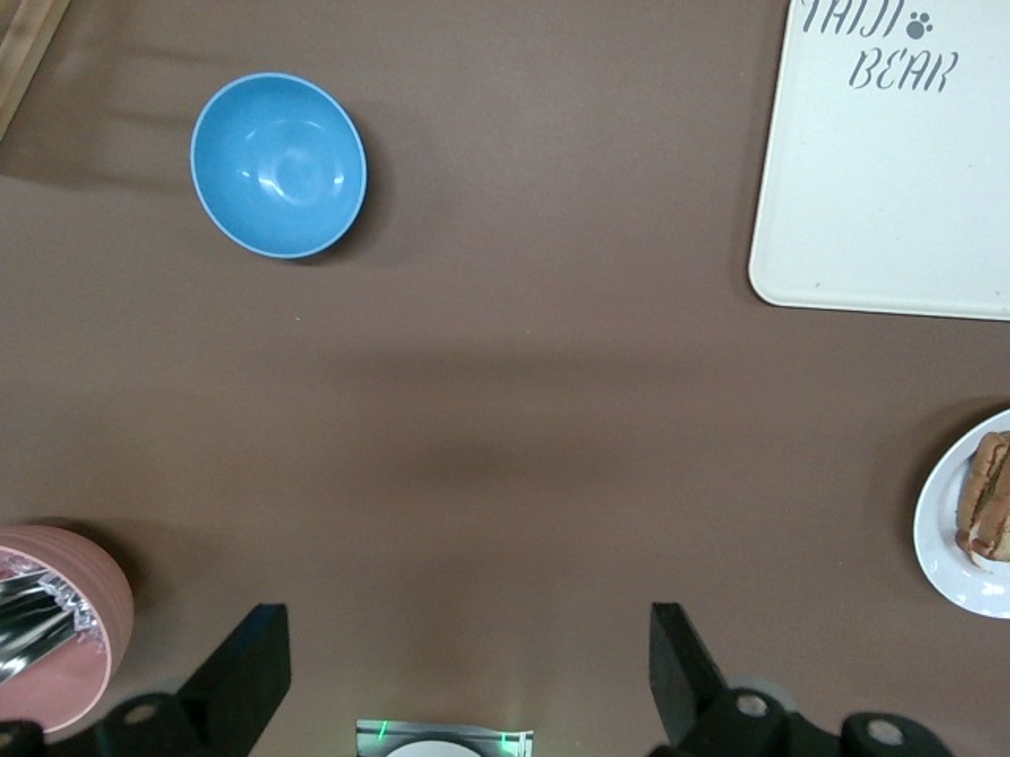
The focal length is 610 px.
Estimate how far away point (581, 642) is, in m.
0.634
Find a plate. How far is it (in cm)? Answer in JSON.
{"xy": [976, 590], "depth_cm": 59.1}
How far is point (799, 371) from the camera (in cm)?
55.8
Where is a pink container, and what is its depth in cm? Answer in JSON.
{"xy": [60, 686], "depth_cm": 58.0}
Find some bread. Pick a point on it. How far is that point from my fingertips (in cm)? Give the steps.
Where the fingertips would meet: pixel (471, 616), depth ≈ 16.4 cm
Bread: pixel (983, 505), depth ≈ 55.5 cm
Ahead = object depth - fingertip depth = 55.5 - 16.4 = 39.1 cm
Right of the fingertips ≈ 44.4 cm
Down from the fingertips ≈ 4.8 cm
Total distance = sqrt(ahead^2 + right^2 + down^2) = sqrt(39.1^2 + 44.4^2 + 4.8^2) = 59.4 cm
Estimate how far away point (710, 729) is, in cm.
9.8
